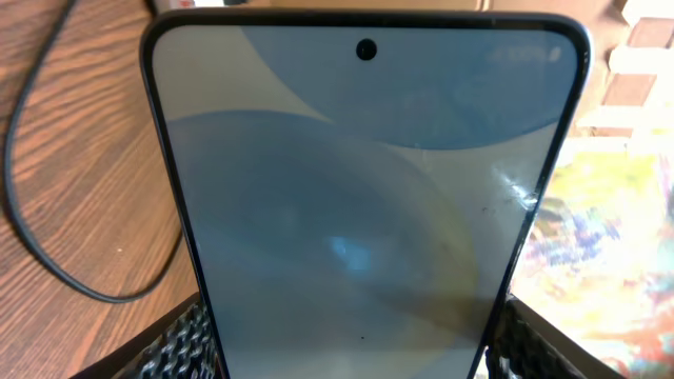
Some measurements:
sensor-to-spot at pixel (93, 106) distance - 0.244 m
deeper object, the spot at pixel (645, 107) vs the spot at pixel (392, 88) - The spot at pixel (645, 107)
distance camera to the spot at pixel (565, 235) - 1.098 m
the spot at pixel (419, 361) depth from viewpoint - 0.093 m
further back: the spot at pixel (112, 120) or the spot at pixel (544, 293) - The spot at pixel (544, 293)
